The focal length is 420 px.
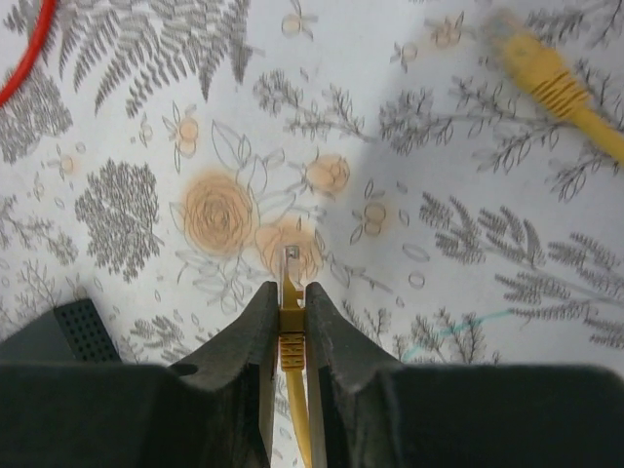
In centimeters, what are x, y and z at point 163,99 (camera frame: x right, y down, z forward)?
(-7.3, -6.5, 20.3)

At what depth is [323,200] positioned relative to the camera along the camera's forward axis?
18.4 centimetres

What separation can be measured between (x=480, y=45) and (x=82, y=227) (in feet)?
0.696

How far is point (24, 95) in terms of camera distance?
23.1cm

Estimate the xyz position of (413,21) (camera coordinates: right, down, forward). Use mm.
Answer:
(39, -82, 165)

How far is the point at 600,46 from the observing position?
0.148 meters

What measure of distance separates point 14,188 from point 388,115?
0.720 feet

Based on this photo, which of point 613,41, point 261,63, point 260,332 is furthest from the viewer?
point 261,63

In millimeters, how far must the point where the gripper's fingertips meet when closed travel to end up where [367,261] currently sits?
44

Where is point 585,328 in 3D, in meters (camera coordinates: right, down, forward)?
(0.100, 0.035, 0.158)

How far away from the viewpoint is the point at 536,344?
163 millimetres

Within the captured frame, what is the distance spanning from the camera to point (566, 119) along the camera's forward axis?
0.153 metres

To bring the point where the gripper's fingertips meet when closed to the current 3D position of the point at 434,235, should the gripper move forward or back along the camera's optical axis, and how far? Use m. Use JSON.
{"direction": "forward", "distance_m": 0.022}

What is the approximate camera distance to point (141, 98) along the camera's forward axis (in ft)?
0.679

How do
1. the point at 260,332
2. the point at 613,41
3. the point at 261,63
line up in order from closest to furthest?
the point at 260,332
the point at 613,41
the point at 261,63

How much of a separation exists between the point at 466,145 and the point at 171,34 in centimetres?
14.5

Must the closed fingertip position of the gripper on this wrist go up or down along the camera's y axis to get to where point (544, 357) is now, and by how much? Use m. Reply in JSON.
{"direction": "down", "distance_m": 0.027}

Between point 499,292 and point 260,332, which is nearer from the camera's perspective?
point 260,332

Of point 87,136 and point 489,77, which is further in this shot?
point 87,136

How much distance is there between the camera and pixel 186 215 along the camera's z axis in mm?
206

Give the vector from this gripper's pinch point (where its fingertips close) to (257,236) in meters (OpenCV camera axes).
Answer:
(-0.018, -0.019, 0.046)

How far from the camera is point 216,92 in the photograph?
19.4cm

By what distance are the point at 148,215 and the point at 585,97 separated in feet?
0.635

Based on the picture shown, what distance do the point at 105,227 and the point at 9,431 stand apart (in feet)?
0.697

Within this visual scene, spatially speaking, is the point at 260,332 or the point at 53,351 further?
the point at 53,351

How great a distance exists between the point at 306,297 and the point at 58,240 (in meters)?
0.177

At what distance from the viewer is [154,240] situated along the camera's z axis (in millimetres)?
213
